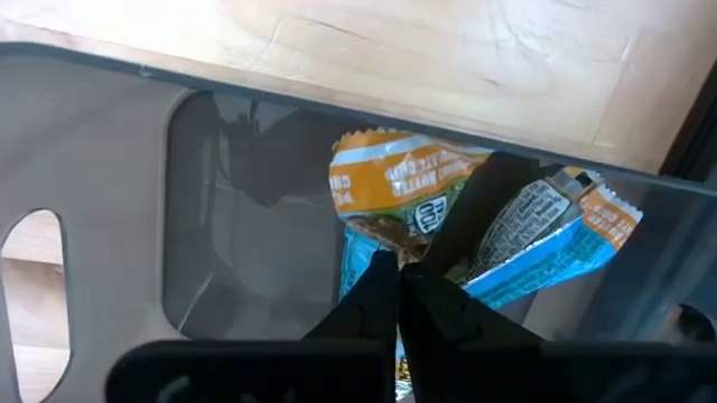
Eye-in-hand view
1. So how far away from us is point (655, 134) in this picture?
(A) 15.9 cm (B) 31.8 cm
A
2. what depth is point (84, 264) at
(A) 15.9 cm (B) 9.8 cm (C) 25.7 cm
A
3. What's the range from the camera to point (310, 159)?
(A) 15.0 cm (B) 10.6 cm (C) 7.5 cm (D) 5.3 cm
A
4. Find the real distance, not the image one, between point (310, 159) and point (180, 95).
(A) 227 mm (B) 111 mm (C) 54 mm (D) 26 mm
C
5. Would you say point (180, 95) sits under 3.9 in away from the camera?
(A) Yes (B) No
B
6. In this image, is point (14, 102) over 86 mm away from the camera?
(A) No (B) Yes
B
